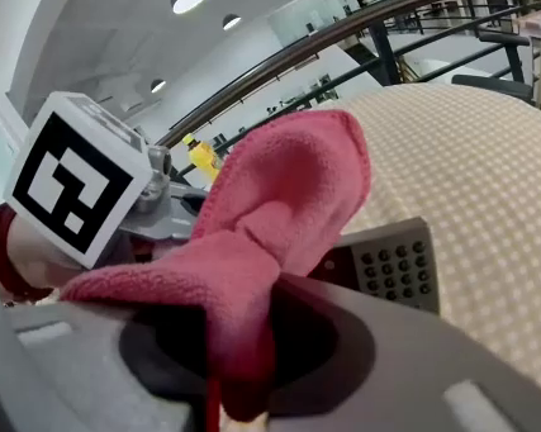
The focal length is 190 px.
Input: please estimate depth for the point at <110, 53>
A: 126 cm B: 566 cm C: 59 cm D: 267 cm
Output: D
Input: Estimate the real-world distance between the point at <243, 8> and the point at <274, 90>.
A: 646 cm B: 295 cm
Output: B
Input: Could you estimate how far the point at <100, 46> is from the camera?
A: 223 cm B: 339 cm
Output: A
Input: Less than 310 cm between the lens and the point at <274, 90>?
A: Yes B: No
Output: B
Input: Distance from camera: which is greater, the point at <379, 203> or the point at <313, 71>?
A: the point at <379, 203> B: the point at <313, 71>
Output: B
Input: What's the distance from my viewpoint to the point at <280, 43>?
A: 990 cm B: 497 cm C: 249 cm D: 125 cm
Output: B
